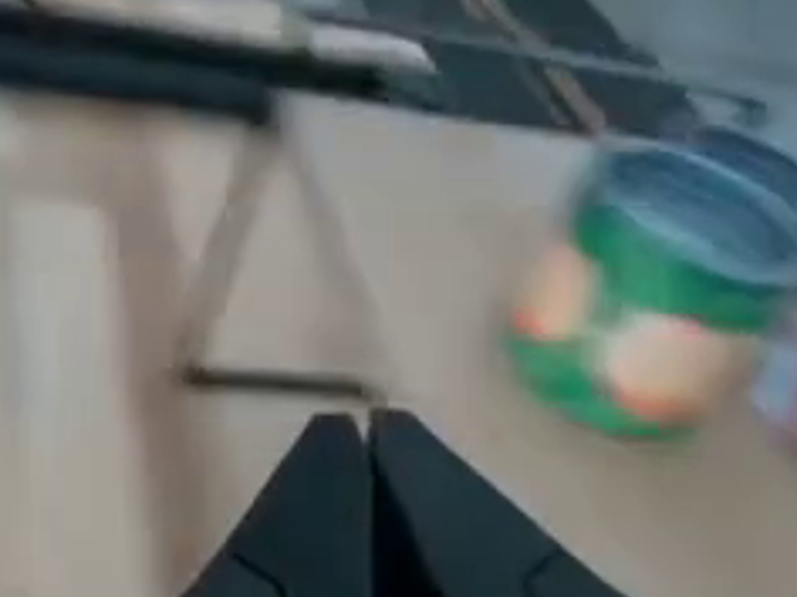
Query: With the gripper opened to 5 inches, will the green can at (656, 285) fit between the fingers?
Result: yes
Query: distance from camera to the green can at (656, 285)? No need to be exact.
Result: 11 inches
